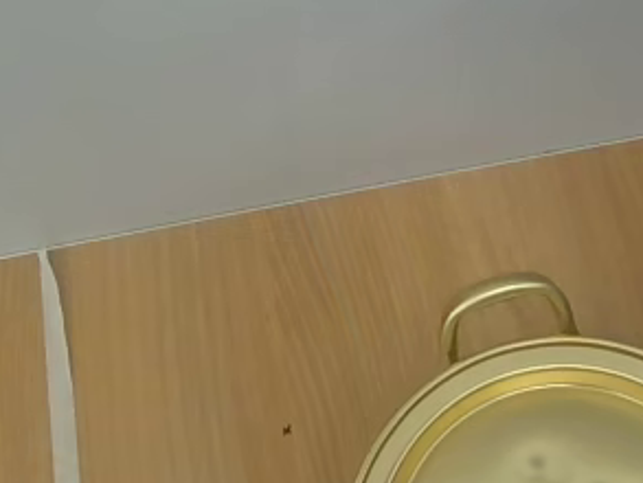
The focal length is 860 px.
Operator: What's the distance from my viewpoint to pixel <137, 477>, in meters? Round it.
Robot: About 0.41 meters.
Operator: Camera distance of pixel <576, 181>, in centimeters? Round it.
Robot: About 44 centimeters.
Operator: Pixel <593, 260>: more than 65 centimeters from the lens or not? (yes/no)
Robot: No
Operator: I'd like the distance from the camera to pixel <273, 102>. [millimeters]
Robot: Looks like 375 millimeters.
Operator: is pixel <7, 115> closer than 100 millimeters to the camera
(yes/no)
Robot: No
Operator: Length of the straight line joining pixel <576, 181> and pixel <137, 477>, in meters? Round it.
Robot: That's roughly 0.26 meters.
